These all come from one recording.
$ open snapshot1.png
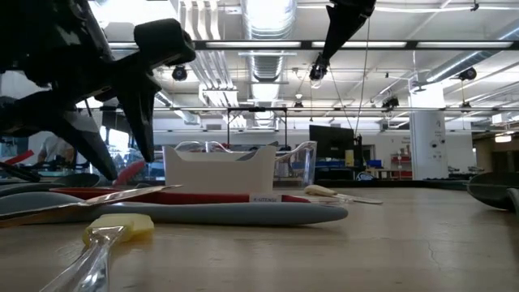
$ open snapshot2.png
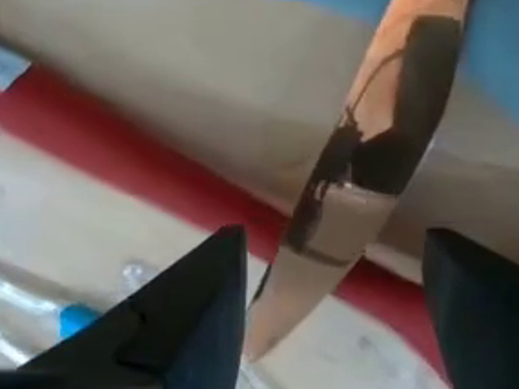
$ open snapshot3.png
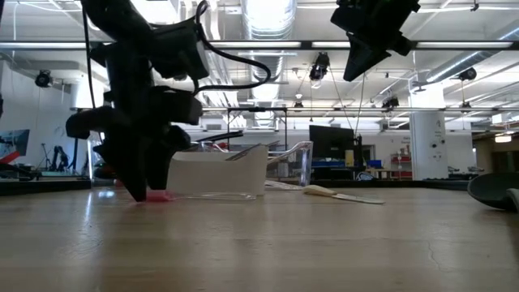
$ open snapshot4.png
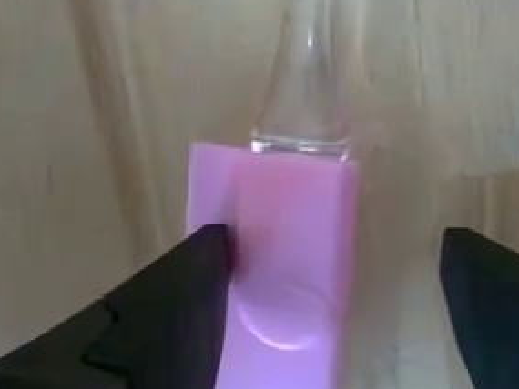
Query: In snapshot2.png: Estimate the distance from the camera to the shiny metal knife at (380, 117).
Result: Approx. 10.9 cm.
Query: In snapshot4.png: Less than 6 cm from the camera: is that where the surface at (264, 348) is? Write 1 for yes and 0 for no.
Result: 0
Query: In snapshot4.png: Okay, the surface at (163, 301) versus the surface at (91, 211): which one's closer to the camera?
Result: The surface at (163, 301).
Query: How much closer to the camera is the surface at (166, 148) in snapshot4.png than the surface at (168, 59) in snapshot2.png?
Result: 5.1 cm.
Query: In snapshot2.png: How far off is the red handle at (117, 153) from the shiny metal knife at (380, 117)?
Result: Approx. 8.1 cm.
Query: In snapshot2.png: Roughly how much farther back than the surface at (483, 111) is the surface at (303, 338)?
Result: Approx. 5.8 cm.
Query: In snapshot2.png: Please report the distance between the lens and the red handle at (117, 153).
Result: Approx. 16.2 cm.
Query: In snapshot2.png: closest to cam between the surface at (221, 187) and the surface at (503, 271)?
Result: The surface at (503, 271).
